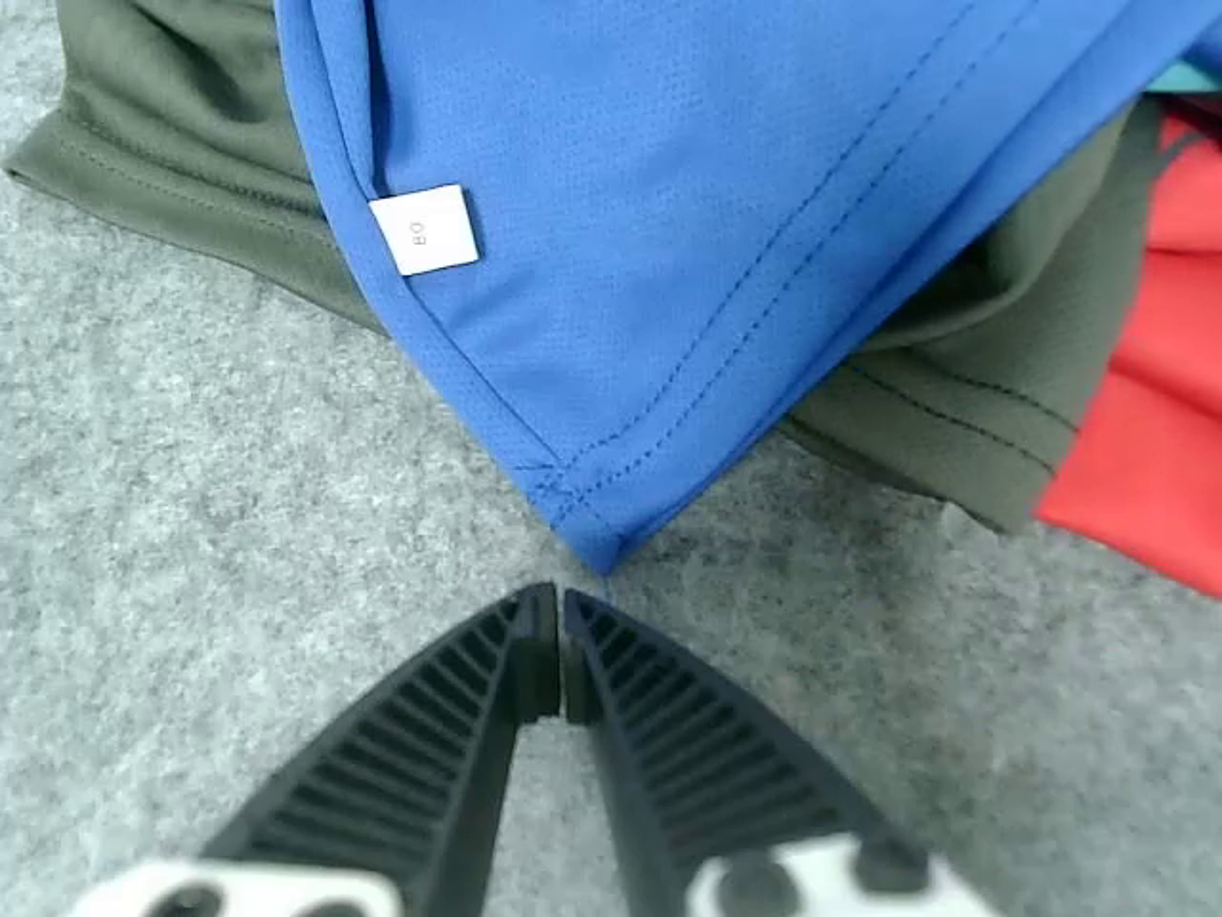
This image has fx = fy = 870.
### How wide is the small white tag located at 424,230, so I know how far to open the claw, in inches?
I'd say 0.6 inches.

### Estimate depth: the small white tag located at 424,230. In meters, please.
Around 0.143 meters.

